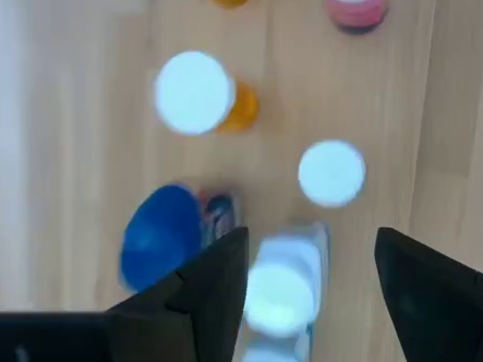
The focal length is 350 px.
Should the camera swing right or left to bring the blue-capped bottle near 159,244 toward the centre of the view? left
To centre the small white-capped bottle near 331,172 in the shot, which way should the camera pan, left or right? right
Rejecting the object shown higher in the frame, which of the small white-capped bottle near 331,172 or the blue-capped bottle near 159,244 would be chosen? the blue-capped bottle
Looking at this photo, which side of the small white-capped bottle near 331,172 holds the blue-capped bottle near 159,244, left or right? left
